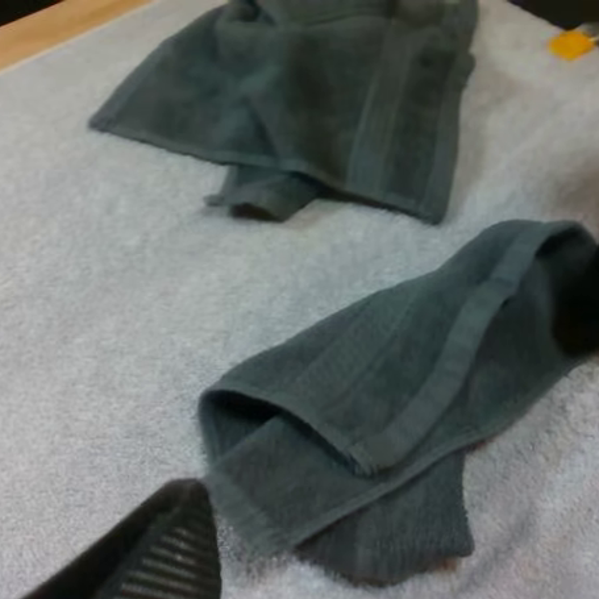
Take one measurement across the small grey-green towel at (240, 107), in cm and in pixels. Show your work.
Actual size ≈ 24.9 cm
Edges: (104, 105), (459, 111)
Size in pixels = √((459 - 104)² + (111 - 105)²) = 355 px
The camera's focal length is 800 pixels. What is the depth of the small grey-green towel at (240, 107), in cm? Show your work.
Depth = focal length × actual size / size in pixels = 800 × 24.9 / 355 = 56.1 cm
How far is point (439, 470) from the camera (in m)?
0.410
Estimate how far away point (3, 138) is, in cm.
54.3
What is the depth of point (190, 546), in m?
0.092
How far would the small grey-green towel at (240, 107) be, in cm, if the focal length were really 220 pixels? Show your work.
Depth = focal length × actual size / size in pixels = 220 × 24.9 / 355 = 15.4 cm
